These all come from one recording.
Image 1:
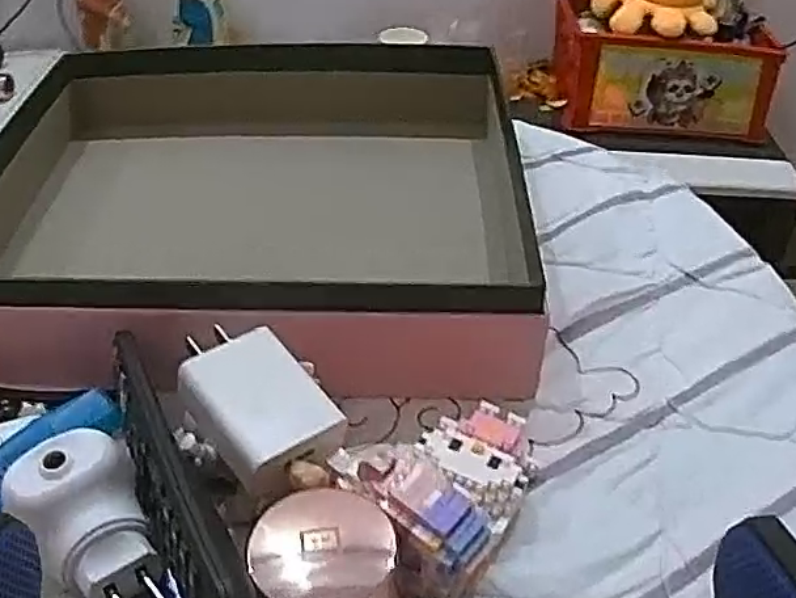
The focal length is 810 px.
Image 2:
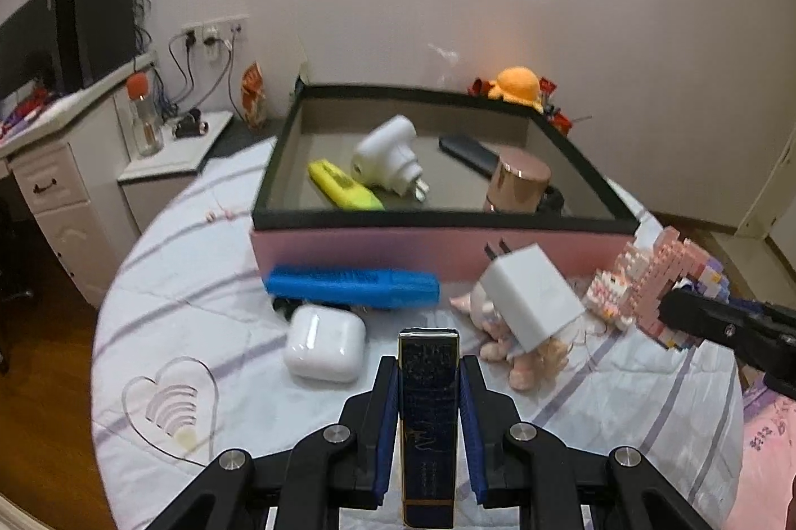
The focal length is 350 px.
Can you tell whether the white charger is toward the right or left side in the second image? right
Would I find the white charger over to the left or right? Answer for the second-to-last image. left
